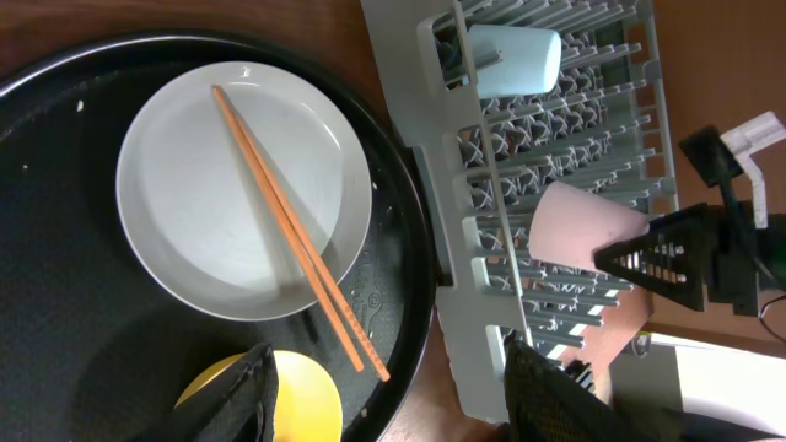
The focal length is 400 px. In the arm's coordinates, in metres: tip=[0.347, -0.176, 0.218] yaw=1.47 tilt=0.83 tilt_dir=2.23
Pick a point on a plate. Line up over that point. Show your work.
Plate: pixel (203, 233)
Going straight down, the gripper lands at: (188, 291)
Error right in the picture ≈ 0.010 m
Error up in the picture ≈ 0.038 m
Picture right, in the arm's axes = (cos(yaw), sin(yaw)) = (cos(1.47), sin(1.47)) = (0.101, 0.995)
Picture up, in the arm's axes = (-sin(yaw), cos(yaw)) = (-0.995, 0.101)
Move = error right × picture right + error up × picture up = 0.010 × (0.101, 0.995) + 0.038 × (-0.995, 0.101) = (-0.037, 0.014) m
Goal = tip + move = (0.347, -0.176) + (-0.037, 0.014) = (0.310, -0.162) m
Length of the move = √((-0.037)² + 0.014²) = 0.040 m
Already lined up (within 0.02 m)? 0.040 ≥ 0.02, so no
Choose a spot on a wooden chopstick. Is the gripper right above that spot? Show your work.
Wooden chopstick: pixel (290, 215)
Going straight down, the gripper lands at: (188, 291)
Error right in the picture ≈ 0.069 m
Error up in the picture ≈ 0.054 m
Picture right, in the arm's axes = (cos(yaw), sin(yaw)) = (cos(1.47), sin(1.47)) = (0.101, 0.995)
Picture up, in the arm's axes = (-sin(yaw), cos(yaw)) = (-0.995, 0.101)
Move = error right × picture right + error up × picture up = 0.069 × (0.101, 0.995) + 0.054 × (-0.995, 0.101) = (-0.047, 0.074) m
Goal = tip + move = (0.347, -0.176) + (-0.047, 0.074) = (0.300, -0.102) m
Length of the move = √((-0.047)² + 0.074²) = 0.088 m
Lined up (within 0.02 m)? 0.088 ≥ 0.02, so no
